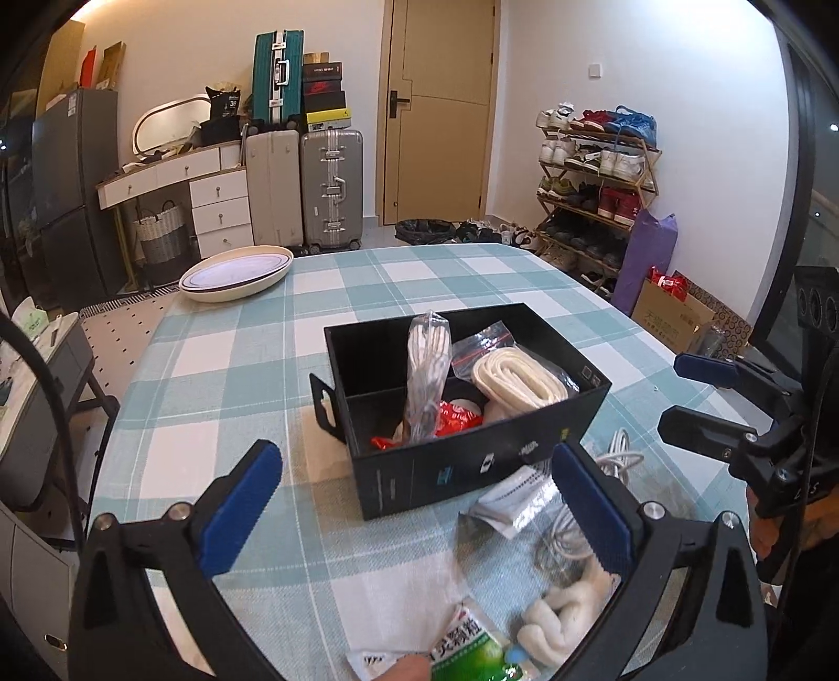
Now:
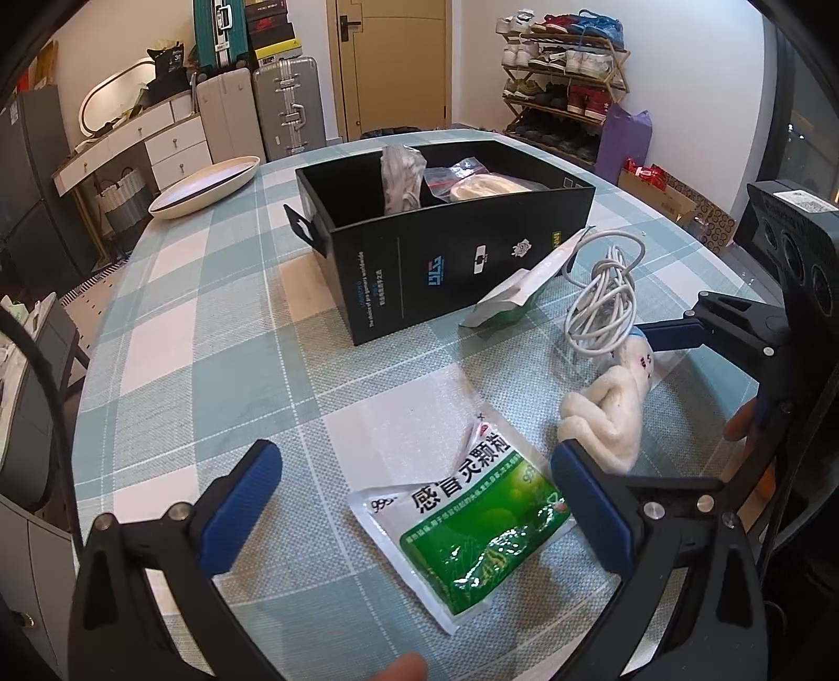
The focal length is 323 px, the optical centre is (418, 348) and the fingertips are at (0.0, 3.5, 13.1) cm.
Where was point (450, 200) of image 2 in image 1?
[471, 384]
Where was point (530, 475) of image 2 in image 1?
[493, 652]
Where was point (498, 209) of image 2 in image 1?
[511, 427]
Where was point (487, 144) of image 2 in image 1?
[516, 308]
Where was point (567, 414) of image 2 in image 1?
[529, 622]
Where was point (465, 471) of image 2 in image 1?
[440, 649]
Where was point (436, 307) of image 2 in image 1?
[441, 494]
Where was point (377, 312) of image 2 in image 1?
[387, 503]
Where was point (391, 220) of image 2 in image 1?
[409, 449]
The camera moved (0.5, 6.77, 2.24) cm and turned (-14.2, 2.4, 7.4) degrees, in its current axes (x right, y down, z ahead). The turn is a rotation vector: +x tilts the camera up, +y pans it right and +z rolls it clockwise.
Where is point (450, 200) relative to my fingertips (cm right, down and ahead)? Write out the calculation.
In image 1: (471, 384)
Lens distortion: too large to triangulate
Depth ≈ 21.8 cm
Right of the camera ≈ 2.3 cm
Down from the camera ≈ -10.9 cm
Offset = (right, down, depth) − fingertips = (2.3, -10.9, 21.8) − (0.0, 3.5, 13.1) = (2.3, -14.4, 8.7) cm
Would closing now pinch that exact spot? no
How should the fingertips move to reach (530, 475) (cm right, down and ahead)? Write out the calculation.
In image 1: (493, 652)
Lens distortion: too large to triangulate
Depth ≈ 12.1 cm
Right of the camera ≈ 4.7 cm
Down from the camera ≈ 5.3 cm
Offset = (right, down, depth) − fingertips = (4.7, 5.3, 12.1) − (0.0, 3.5, 13.1) = (4.7, 1.8, -1.0) cm
Would closing now pinch that exact spot? maybe
